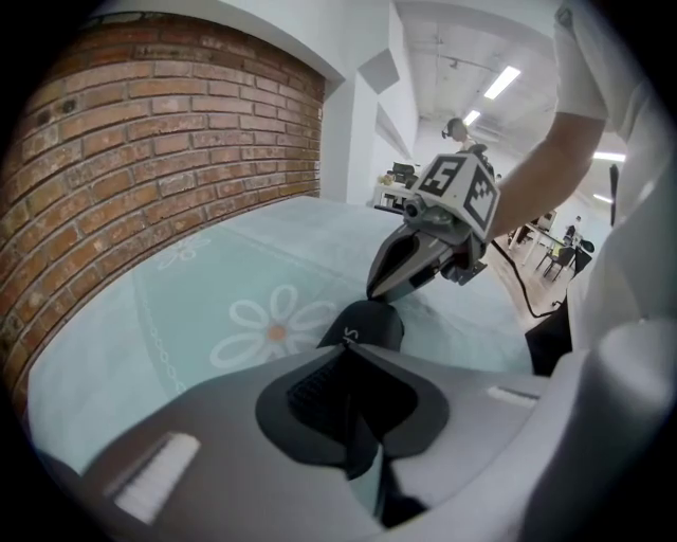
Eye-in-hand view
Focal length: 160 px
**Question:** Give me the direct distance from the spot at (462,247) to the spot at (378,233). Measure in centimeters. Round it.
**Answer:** Approximately 30cm.

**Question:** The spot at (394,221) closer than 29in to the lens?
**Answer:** Yes.

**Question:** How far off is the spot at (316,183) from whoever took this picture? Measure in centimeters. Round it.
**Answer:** Approximately 92cm.

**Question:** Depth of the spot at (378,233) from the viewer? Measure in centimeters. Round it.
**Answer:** Approximately 43cm.

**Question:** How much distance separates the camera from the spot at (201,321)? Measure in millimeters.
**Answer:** Approximately 168mm.

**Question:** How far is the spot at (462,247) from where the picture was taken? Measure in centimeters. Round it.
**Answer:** Approximately 14cm.

